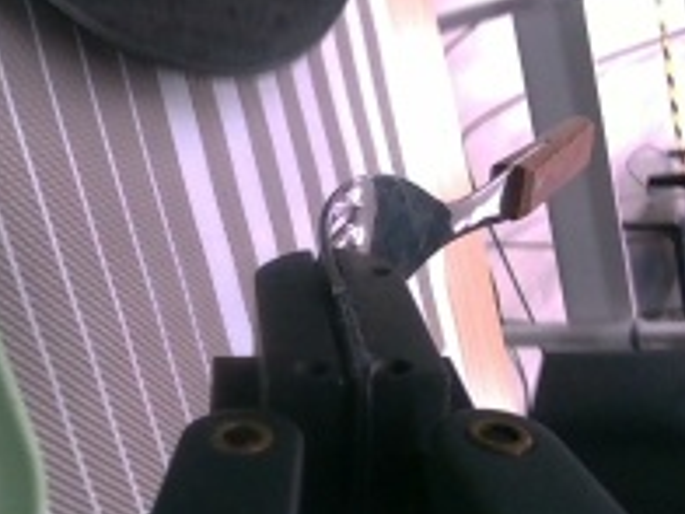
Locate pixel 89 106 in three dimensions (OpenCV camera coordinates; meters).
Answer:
(-0.064, -0.038, 0.186)

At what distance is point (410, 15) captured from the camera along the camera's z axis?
0.36 metres

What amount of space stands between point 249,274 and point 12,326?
3.47 inches

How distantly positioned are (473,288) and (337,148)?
151 mm

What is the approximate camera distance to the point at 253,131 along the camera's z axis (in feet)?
0.80

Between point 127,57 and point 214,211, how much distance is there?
0.170 ft

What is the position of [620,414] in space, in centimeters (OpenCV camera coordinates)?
(85.2, 49.0, 245.6)

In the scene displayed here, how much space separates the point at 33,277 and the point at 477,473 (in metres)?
0.13

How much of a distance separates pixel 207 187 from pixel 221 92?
0.03 m

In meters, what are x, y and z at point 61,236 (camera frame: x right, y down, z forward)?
(-0.068, -0.005, 0.177)

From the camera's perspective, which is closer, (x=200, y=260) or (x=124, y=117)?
(x=124, y=117)

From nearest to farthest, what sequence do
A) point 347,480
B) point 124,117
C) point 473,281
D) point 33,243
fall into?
point 347,480, point 33,243, point 124,117, point 473,281

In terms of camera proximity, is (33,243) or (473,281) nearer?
(33,243)

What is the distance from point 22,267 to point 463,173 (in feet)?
0.95

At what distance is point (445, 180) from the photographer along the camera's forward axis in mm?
387

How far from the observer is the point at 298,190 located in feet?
0.87

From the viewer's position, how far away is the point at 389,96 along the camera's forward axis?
1.081ft

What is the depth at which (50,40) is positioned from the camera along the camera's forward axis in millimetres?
177

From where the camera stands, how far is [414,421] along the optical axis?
84 mm

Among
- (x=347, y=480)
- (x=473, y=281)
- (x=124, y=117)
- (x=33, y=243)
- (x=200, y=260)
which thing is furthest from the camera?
(x=473, y=281)

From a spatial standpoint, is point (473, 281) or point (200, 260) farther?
point (473, 281)

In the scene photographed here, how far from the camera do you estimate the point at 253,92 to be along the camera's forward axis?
24.5cm

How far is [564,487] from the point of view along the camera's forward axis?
0.07 m
